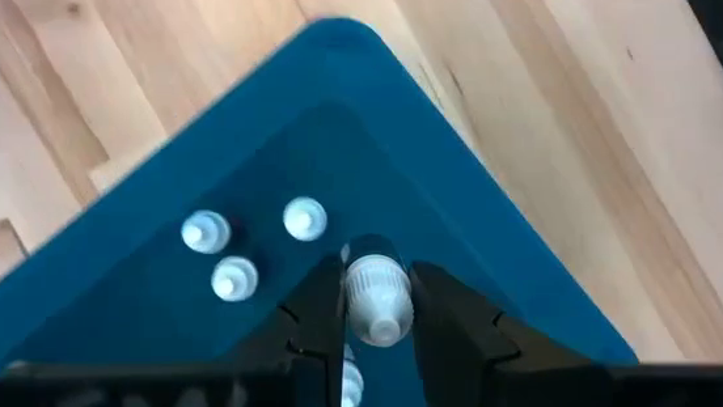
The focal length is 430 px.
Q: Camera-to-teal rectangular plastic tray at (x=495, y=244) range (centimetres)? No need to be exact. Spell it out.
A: twenty-two centimetres
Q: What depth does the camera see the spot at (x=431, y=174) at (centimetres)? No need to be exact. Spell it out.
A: twenty-two centimetres
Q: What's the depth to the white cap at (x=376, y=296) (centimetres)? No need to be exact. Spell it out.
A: nine centimetres
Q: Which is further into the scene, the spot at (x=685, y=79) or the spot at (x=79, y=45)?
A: the spot at (x=685, y=79)
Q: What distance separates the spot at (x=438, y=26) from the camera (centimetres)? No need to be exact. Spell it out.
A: twenty-two centimetres
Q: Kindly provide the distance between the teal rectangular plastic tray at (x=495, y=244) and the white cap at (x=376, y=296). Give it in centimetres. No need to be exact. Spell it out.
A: fifteen centimetres
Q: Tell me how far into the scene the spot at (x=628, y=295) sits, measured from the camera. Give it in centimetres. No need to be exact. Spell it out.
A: twenty-three centimetres
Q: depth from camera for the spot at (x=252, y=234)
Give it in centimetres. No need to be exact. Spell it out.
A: twenty-one centimetres
